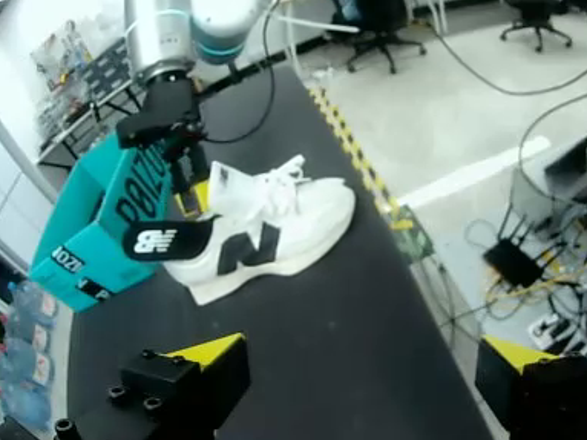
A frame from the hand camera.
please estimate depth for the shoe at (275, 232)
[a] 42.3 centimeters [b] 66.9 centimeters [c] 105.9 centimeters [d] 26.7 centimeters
[a]
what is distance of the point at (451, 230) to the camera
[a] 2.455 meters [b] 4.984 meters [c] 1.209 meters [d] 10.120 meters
[c]
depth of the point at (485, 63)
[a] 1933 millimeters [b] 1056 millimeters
[a]
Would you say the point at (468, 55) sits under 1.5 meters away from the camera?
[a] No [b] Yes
[a]
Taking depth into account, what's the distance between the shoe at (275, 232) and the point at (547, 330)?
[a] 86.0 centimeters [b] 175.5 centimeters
[a]
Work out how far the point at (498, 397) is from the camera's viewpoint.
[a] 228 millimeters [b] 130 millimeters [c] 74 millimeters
[c]
